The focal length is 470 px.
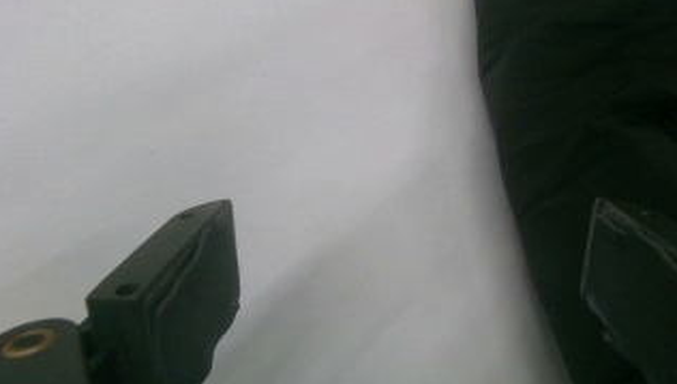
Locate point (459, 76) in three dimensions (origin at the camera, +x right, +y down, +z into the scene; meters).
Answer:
(0.051, -0.049, 0.193)

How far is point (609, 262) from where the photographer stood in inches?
3.22

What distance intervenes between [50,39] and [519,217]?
17.6cm

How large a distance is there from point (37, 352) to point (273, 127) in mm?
112

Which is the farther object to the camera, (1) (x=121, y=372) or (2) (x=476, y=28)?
(2) (x=476, y=28)

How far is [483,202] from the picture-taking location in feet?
0.537

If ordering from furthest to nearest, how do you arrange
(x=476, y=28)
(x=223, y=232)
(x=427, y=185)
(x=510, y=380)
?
(x=476, y=28) > (x=427, y=185) > (x=510, y=380) > (x=223, y=232)

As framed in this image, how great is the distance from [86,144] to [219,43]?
62 mm

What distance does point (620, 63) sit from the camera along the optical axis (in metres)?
0.153

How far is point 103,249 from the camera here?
0.136 meters

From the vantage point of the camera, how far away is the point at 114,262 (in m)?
0.135

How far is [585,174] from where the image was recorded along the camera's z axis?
0.136m

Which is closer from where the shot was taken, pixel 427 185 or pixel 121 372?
pixel 121 372

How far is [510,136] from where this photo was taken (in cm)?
16.3

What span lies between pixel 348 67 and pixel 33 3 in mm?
118

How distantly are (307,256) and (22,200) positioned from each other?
0.277 feet

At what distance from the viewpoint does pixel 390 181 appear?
0.163 meters

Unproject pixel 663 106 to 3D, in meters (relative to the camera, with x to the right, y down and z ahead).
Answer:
(0.106, -0.028, 0.146)

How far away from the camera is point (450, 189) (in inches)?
6.47

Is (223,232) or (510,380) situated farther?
(510,380)

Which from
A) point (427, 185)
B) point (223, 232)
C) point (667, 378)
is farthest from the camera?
point (427, 185)

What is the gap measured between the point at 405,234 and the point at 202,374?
87 mm

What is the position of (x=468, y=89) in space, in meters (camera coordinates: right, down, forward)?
(0.054, -0.043, 0.190)
